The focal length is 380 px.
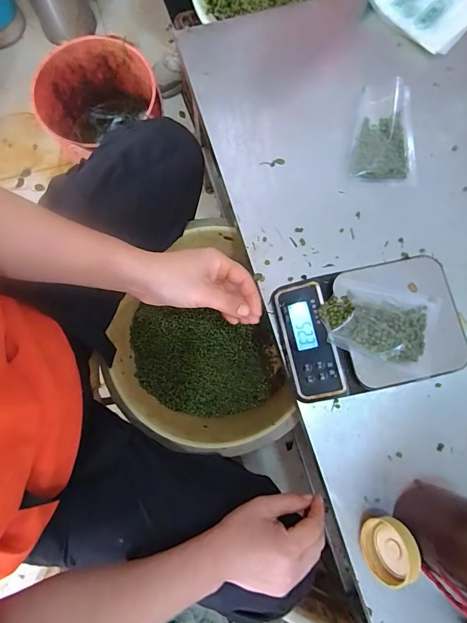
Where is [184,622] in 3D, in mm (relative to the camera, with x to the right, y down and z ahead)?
(-79, 495, 596)

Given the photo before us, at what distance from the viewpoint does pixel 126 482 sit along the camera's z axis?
462 millimetres

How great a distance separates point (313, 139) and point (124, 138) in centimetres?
27.1

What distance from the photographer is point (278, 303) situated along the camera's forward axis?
0.496 m

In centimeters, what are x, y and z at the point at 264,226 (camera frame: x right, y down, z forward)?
(4.4, -11.9, 52.9)

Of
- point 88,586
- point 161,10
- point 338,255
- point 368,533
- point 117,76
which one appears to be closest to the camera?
point 88,586

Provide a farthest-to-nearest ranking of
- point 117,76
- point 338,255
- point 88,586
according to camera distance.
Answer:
point 117,76, point 338,255, point 88,586

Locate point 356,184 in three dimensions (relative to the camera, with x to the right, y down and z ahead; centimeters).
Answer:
(17.9, -18.5, 55.5)

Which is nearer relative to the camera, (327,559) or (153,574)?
(153,574)

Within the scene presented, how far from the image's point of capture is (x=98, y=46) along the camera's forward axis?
2.595 feet

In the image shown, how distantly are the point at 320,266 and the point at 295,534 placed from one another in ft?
1.073

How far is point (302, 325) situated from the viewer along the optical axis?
48.9 cm

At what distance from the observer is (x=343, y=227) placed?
0.542 m

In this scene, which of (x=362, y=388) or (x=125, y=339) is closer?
(x=362, y=388)

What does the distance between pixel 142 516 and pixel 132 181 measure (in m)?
0.416

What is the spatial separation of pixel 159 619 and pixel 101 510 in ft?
0.445

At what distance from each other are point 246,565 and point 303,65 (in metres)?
0.669

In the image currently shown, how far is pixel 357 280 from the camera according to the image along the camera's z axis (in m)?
0.449

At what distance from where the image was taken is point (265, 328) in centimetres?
73.3

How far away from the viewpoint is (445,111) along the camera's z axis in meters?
0.579

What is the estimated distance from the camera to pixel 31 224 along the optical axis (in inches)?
14.39

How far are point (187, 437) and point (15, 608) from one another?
0.293 meters
